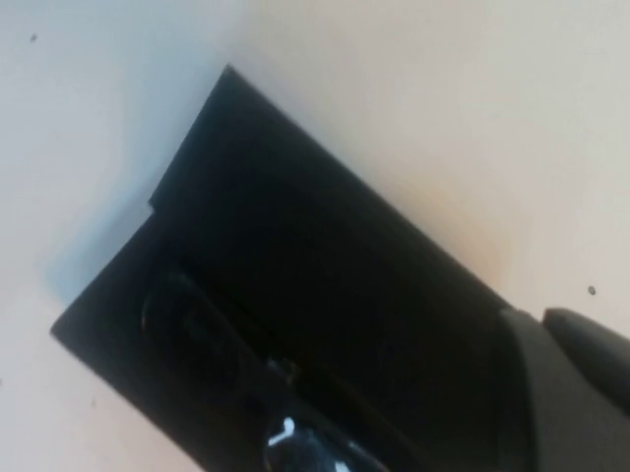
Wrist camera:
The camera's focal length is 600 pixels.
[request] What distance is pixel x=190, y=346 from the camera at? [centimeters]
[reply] 25.3 centimetres
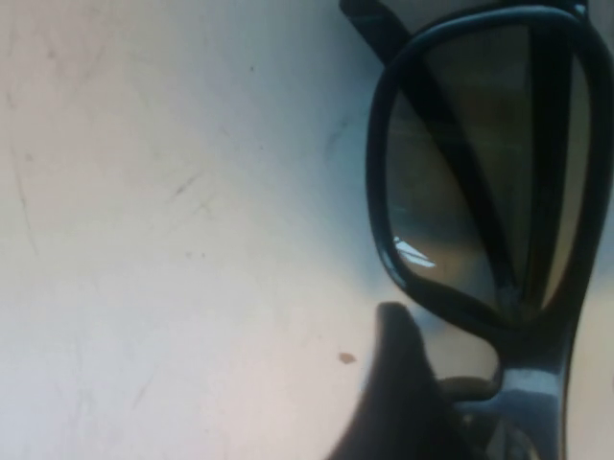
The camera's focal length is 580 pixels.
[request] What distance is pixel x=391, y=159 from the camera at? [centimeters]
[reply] 13.3 centimetres
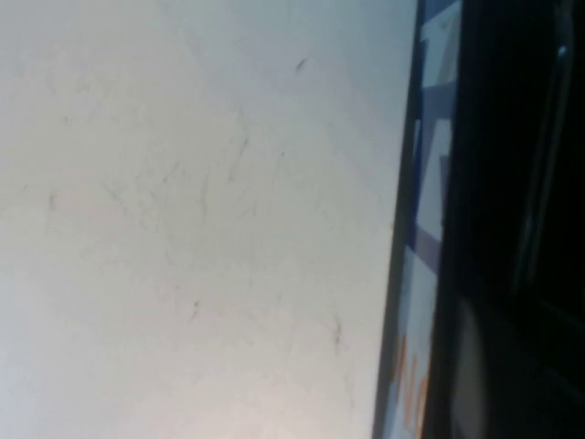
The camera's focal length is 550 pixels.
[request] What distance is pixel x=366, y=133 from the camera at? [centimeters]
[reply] 15.9 centimetres
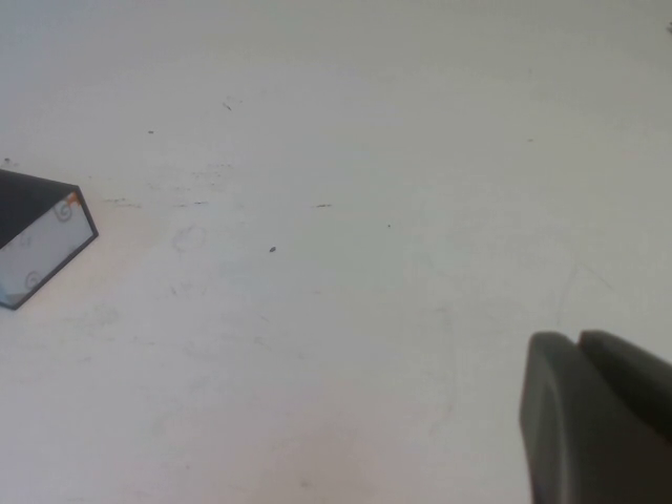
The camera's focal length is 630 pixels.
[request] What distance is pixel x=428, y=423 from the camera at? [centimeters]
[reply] 26.6 centimetres
